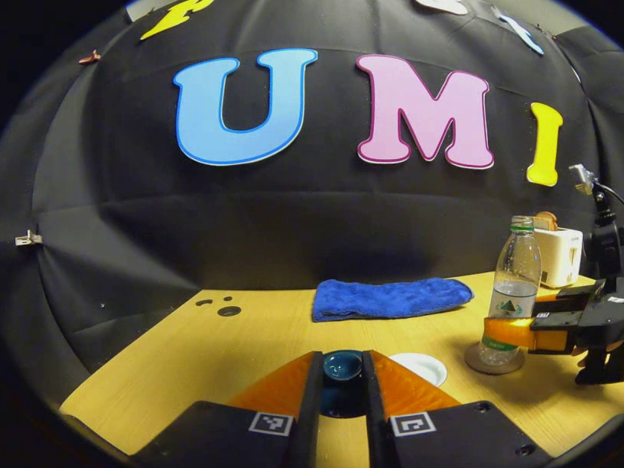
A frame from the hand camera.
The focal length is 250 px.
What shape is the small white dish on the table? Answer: Round
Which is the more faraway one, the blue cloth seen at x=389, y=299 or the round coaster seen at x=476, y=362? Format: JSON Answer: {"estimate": "blue cloth"}
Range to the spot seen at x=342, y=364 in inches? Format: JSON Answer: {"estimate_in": 4.9}
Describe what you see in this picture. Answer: A gripper holds a dark, round object over a wooden table with a folded blue towel, a bottle and a second gripper, in front of a black backdrop with colourful letters.
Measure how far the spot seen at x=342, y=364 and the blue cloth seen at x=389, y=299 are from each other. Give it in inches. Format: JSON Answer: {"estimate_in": 15.6}
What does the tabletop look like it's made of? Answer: It looks like light-coloured wood.
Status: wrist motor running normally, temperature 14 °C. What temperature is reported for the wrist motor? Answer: The wrist motor is reported at 14 °C.
